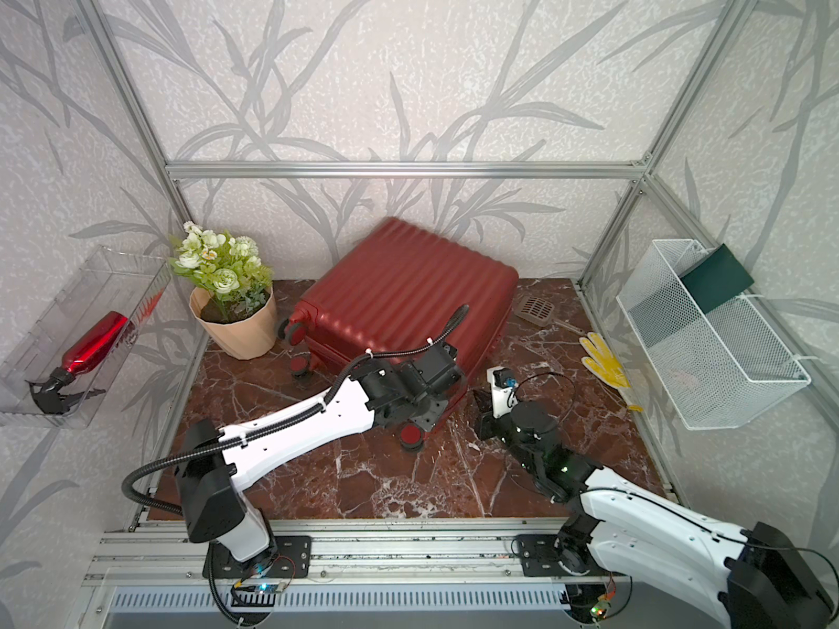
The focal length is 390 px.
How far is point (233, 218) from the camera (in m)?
1.087
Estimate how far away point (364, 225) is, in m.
1.113
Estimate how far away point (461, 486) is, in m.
0.841
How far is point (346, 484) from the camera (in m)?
0.844
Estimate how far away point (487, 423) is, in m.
0.731
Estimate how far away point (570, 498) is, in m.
0.600
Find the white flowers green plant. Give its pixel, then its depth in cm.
(239, 281), 87.1 cm
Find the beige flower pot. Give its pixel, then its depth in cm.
(242, 325), 91.2 cm
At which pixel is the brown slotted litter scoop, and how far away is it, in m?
(537, 311), 1.128 m
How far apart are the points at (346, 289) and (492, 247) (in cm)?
54.4
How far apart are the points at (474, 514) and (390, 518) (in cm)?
17.4
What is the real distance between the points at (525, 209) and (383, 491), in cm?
82.9
